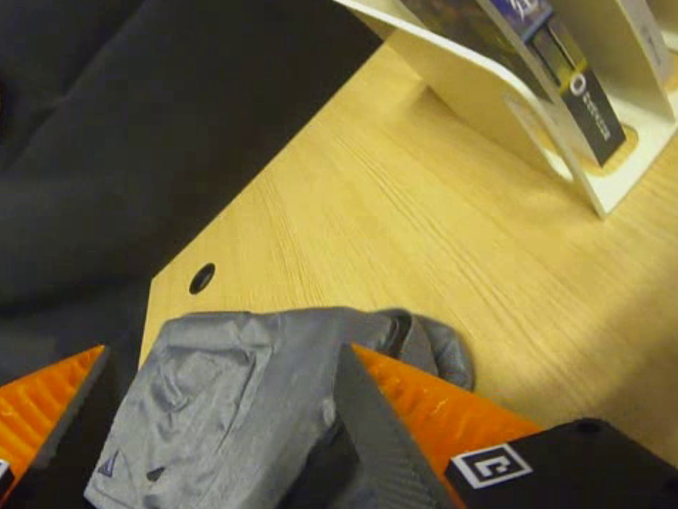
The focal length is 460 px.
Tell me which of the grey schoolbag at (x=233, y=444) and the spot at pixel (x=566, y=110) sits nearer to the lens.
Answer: The spot at pixel (x=566, y=110)
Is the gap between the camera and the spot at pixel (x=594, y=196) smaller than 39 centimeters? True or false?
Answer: True
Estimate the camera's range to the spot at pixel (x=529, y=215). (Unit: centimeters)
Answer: 32.3 centimeters
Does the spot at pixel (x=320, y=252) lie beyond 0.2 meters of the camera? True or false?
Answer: True
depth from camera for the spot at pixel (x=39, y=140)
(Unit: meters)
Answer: 0.528 meters
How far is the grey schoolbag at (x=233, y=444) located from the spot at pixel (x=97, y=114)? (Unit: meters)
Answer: 0.510 meters
